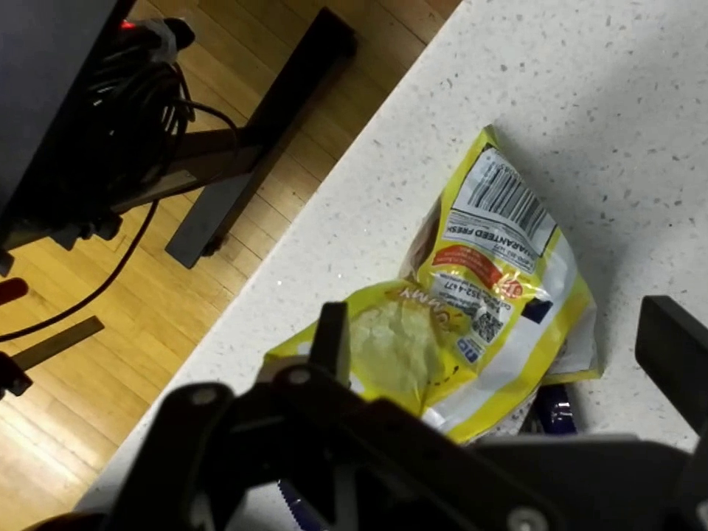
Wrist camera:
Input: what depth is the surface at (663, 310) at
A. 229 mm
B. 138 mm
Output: B
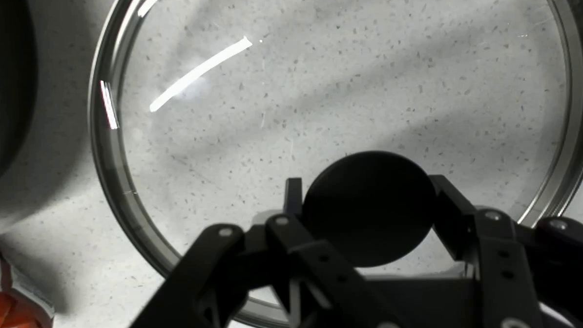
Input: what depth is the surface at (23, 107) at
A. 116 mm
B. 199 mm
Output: B
